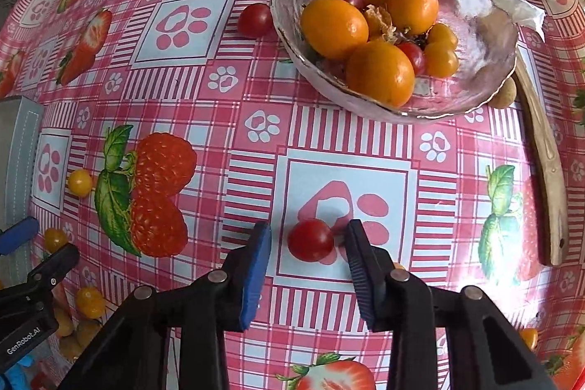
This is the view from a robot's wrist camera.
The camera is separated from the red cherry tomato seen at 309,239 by 4 inches.
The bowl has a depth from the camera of 4 inches.
